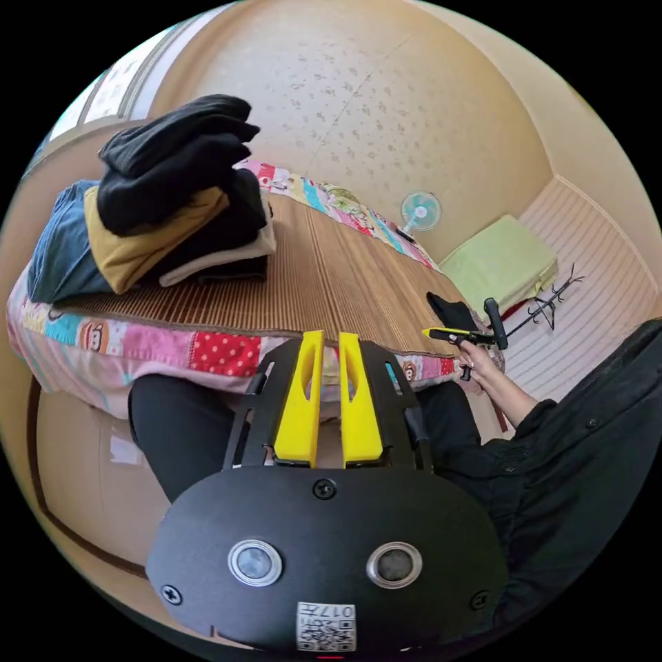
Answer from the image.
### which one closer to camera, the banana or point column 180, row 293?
I don't see the banana anywhere in the frame.

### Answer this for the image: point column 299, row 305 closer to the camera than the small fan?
yes

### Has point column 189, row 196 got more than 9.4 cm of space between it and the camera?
yes

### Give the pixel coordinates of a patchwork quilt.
column 207, row 345

